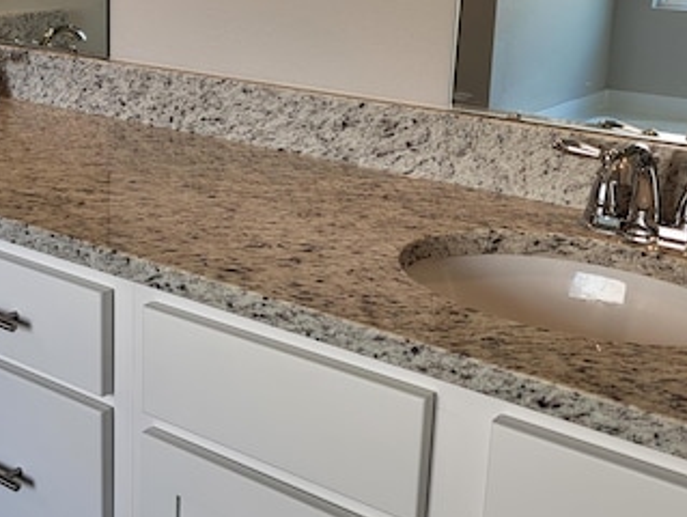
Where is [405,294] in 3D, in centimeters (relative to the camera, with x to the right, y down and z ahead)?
(6, 3, 108)

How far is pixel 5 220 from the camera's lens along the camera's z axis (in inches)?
49.1

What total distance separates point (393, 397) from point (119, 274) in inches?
13.7

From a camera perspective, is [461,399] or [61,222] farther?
[61,222]

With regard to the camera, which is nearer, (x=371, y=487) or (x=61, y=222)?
(x=371, y=487)

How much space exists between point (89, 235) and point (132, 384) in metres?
0.18

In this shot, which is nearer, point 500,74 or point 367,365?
point 367,365

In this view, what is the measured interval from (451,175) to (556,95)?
0.18m

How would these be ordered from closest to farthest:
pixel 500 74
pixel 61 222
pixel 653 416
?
pixel 653 416 < pixel 61 222 < pixel 500 74

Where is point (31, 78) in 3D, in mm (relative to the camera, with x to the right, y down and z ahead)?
(-593, -341, 1960)

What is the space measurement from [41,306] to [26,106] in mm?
797

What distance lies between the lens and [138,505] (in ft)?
4.09

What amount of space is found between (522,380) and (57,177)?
30.7 inches

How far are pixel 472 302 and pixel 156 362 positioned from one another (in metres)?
0.39

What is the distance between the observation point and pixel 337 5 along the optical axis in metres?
1.58

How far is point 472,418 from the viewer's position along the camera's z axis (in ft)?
3.21

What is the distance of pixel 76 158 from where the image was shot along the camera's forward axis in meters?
1.55

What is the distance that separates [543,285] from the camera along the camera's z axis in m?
1.32

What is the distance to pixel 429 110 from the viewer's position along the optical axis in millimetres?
1531

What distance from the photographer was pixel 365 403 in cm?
103

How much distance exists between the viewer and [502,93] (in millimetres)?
1472

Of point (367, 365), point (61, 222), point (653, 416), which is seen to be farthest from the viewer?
point (61, 222)

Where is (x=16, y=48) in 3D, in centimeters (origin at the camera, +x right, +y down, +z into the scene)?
(-63, -40, 198)
